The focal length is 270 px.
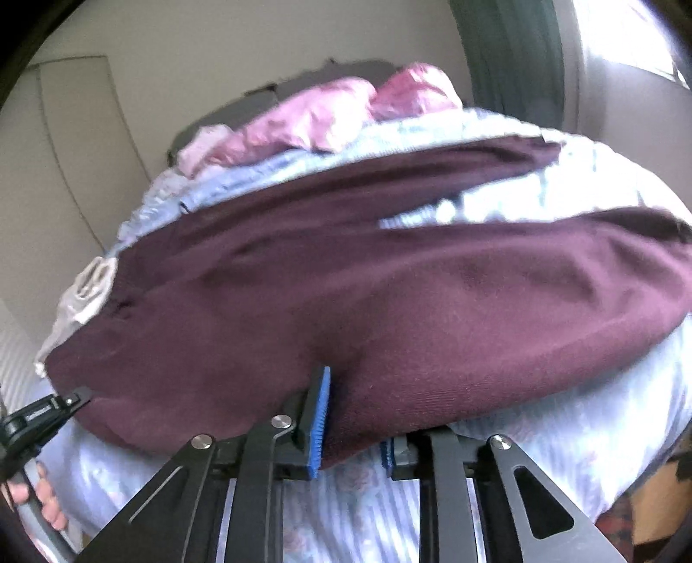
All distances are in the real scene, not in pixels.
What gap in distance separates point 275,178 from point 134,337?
391 millimetres

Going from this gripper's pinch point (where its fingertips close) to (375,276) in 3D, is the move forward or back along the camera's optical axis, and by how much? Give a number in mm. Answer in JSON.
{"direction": "forward", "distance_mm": 56}

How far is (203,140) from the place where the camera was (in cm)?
93.6

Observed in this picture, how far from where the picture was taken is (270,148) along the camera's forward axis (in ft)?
1.90

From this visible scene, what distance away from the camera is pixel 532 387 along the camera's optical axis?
87 millimetres

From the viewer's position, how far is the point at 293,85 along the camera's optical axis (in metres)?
1.40

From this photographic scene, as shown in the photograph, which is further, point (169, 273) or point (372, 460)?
point (169, 273)

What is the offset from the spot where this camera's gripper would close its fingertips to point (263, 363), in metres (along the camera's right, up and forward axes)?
(-0.060, -0.008, 0.045)

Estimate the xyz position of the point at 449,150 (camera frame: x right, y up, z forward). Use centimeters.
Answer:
(15.3, 22.6, 34.4)

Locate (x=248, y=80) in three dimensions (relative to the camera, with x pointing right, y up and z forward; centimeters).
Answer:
(-76.2, 163.9, 140.0)

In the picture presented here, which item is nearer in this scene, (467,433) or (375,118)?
(467,433)

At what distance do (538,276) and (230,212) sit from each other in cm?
41.1

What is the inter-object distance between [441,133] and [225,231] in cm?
50.2

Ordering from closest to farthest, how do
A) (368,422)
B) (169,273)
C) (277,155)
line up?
(368,422) < (169,273) < (277,155)

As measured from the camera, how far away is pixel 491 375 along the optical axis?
89mm

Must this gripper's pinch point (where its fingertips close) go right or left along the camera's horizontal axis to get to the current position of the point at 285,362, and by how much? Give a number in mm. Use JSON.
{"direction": "left", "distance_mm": 44}

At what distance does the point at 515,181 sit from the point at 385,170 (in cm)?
18.4

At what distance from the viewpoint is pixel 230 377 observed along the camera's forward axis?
17.2 cm

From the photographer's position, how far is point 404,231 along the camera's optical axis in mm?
223

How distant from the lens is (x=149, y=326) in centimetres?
22.9

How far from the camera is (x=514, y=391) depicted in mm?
86

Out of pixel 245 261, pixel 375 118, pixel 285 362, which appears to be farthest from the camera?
pixel 375 118

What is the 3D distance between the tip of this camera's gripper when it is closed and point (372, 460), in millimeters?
58

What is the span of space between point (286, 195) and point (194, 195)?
15.74 inches

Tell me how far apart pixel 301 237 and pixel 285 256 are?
30mm

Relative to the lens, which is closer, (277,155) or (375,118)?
(277,155)

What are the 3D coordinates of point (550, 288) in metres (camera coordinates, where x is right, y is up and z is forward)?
(0.125, 0.006, 0.131)
